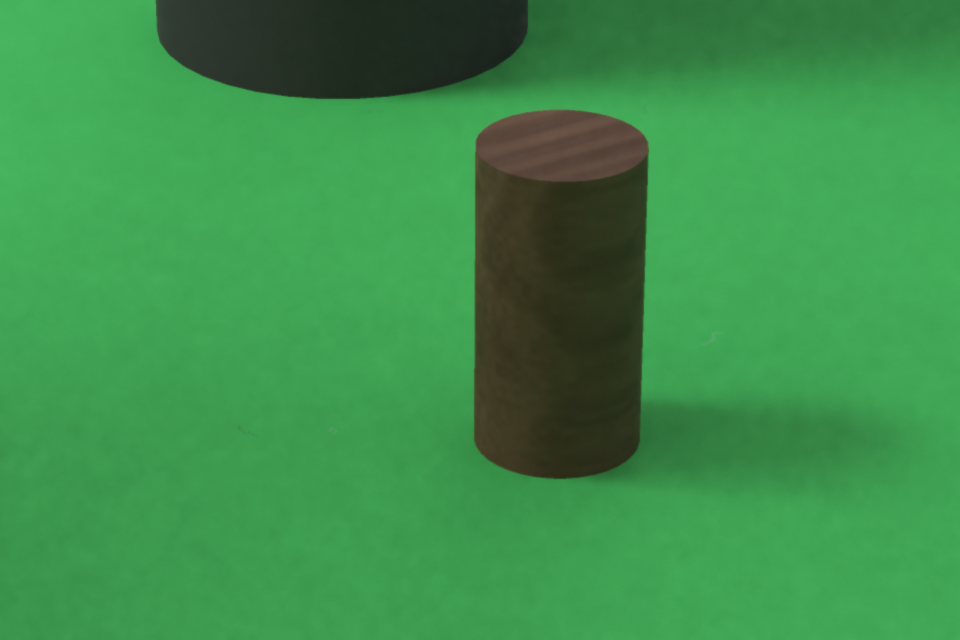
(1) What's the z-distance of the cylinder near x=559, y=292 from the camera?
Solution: I'd estimate 59.5 cm.
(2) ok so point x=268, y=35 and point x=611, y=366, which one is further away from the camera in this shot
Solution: My answer is point x=268, y=35.
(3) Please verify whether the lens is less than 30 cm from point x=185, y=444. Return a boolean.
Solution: false
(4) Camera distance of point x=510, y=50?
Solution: 78.5 cm.
